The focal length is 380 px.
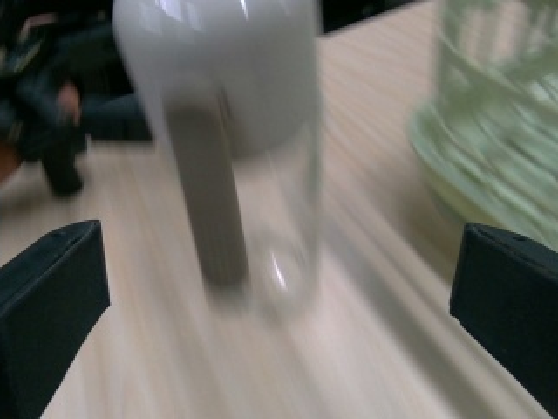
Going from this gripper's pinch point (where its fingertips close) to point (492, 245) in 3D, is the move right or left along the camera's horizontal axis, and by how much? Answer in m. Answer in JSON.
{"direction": "right", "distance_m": 0.047}

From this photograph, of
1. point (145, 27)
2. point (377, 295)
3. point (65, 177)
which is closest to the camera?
point (145, 27)

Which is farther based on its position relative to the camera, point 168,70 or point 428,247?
point 428,247

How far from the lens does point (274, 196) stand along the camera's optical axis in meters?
0.261

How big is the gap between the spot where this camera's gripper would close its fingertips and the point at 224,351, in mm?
109

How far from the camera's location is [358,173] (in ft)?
0.887

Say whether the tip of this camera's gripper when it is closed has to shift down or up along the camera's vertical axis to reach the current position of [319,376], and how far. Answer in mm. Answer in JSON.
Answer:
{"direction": "down", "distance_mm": 74}

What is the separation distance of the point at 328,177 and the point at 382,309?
0.102 m

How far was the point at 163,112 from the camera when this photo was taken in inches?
3.71

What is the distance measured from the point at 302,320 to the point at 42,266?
0.514ft

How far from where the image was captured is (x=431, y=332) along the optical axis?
0.196m

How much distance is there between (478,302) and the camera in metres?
0.089

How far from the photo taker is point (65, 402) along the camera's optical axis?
18.1cm

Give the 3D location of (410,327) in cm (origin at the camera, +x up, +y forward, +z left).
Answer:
(-6.0, 19.9, -6.6)

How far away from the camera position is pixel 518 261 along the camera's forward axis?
78mm

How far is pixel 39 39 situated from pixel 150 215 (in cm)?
12.8

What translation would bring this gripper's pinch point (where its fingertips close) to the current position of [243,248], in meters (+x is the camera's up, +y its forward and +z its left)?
(-0.006, 0.004, 0.009)

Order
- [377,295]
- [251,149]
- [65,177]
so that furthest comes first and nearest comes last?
1. [65,177]
2. [377,295]
3. [251,149]

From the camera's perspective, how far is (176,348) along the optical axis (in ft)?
0.645

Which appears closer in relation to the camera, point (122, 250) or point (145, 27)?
point (145, 27)

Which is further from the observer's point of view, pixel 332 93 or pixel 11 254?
pixel 332 93

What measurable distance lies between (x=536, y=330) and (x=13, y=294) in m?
0.093

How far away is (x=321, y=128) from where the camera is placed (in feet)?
0.999

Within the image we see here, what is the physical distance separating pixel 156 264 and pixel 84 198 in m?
0.092

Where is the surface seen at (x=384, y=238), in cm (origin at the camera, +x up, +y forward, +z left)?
(-1.7, 23.5, -6.3)

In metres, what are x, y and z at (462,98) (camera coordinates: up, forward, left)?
(0.065, 0.234, -0.108)

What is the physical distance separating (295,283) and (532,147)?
158 mm
